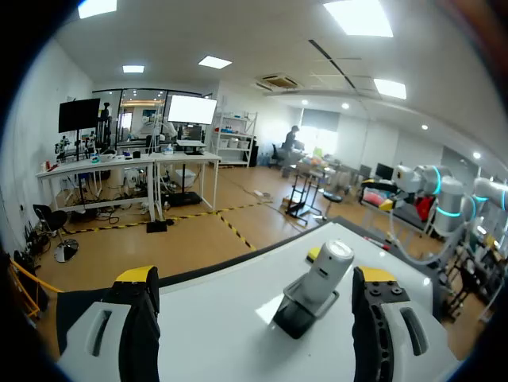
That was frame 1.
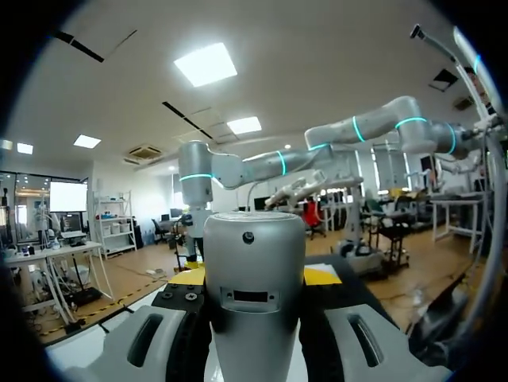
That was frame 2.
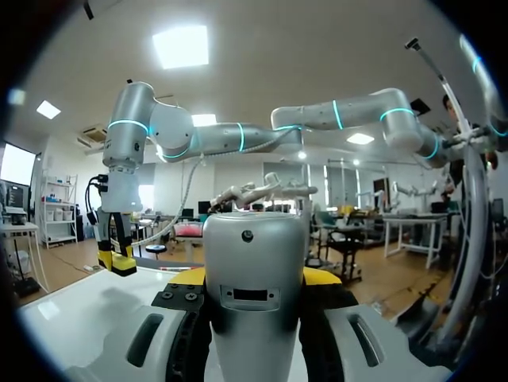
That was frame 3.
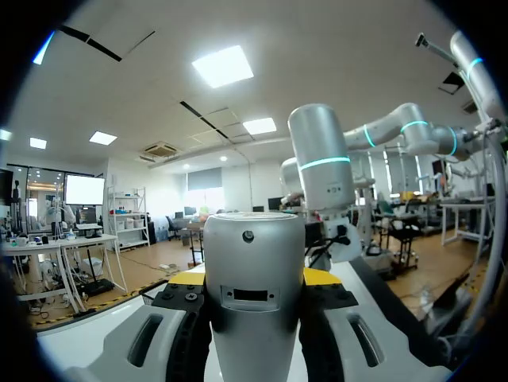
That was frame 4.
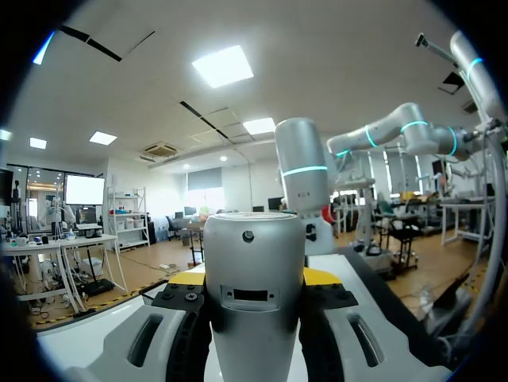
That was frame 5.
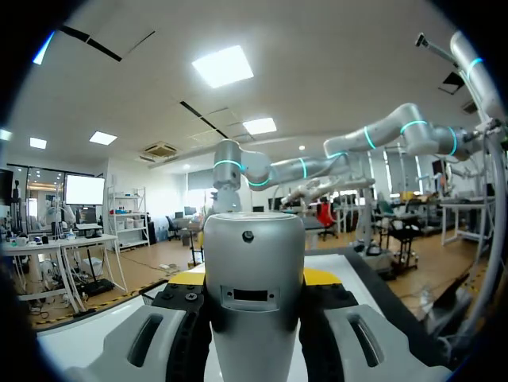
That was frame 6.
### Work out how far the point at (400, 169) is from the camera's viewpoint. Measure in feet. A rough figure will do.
11 ft.

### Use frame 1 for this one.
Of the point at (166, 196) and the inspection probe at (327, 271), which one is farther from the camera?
The point at (166, 196).

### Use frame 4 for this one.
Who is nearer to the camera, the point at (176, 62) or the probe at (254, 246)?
The probe at (254, 246).

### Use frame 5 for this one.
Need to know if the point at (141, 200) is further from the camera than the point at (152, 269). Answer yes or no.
Yes.

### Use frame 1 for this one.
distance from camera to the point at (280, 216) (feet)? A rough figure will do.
8 ft.

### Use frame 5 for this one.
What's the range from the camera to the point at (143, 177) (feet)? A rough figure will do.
14 ft.

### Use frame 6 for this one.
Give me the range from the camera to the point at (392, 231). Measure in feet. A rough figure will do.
6 ft.

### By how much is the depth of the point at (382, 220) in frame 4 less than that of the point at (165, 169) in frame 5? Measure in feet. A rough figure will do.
10 ft.

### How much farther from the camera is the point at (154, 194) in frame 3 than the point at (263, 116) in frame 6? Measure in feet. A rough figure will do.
4 ft.

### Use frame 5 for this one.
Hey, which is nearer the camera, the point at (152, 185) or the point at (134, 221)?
The point at (134, 221).

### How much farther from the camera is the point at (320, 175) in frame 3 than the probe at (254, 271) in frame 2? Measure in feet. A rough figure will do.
16 ft.

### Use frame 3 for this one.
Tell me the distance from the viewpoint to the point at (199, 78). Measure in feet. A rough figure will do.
6 ft.

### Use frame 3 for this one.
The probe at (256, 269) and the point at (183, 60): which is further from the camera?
The point at (183, 60).

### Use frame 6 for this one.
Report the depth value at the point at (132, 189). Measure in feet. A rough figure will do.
13 ft.

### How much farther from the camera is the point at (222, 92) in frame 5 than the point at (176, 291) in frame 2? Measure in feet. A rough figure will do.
7 ft.

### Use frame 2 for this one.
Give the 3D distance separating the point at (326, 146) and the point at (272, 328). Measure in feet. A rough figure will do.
2 ft.

